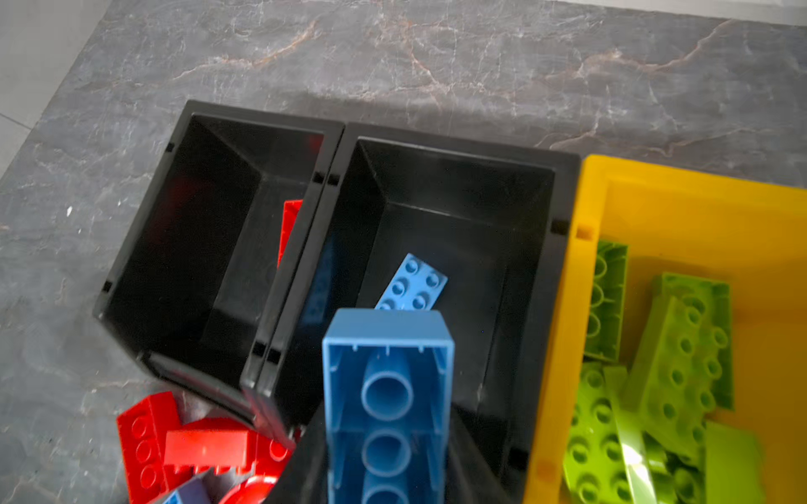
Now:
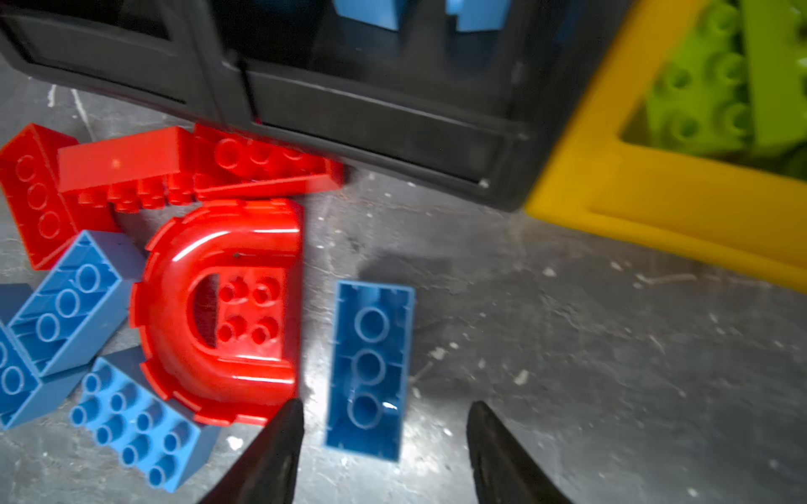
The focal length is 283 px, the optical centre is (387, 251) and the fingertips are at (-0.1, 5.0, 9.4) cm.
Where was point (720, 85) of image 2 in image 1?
[607, 463]
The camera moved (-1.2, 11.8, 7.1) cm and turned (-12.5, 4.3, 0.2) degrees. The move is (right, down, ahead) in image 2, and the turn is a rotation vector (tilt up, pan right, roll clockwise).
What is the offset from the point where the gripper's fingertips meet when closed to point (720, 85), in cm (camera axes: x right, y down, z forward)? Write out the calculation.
Match in image 1: (607, 463)
Lens distortion: small, but non-square pixels can throw off triangulation
Depth by eye ≈ 9.3 cm
Right of the camera ≈ 11.0 cm
Down from the camera ≈ -5.1 cm
Offset = (right, down, depth) - fingertips = (11.0, -5.1, 9.3) - (-0.1, 5.0, 9.4) = (11.1, -10.1, -0.1) cm
Between the fingers? no
